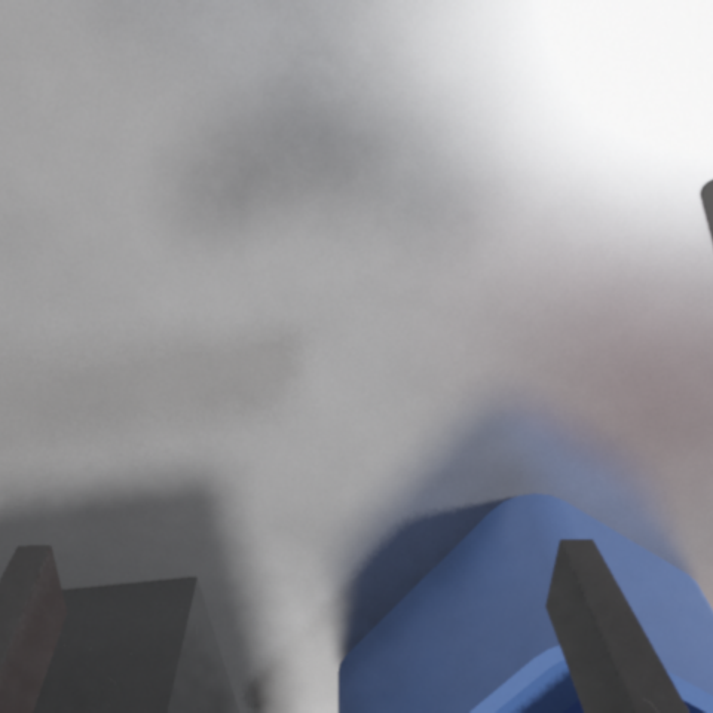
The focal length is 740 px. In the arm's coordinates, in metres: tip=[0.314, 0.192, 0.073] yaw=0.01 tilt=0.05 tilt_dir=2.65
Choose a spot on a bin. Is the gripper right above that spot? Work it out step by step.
Bin: at (510, 637)
Where the gripper would land: (318, 334)
Offset right in the picture ≈ 0.053 m
Offset up in the picture ≈ -0.067 m
Picture right, in the arm's axes = (cos(yaw), sin(yaw)) = (cos(0.01), sin(0.01)) = (1.000, 0.010)
Picture up, in the arm's axes = (-sin(yaw), cos(yaw)) = (-0.010, 1.000)
Move = offset right × picture right + offset up × picture up = 0.053 × (1.000, 0.010) + (-0.067) × (-0.010, 1.000) = (0.054, -0.066) m
New position = tip + move = (0.314, 0.192) + (0.054, -0.066) = (0.368, 0.126) m
Length of the move = √(0.054² + (-0.066)²) = 0.085 m
Lined up (within 0.02 m)? 0.085 ≥ 0.02, so no
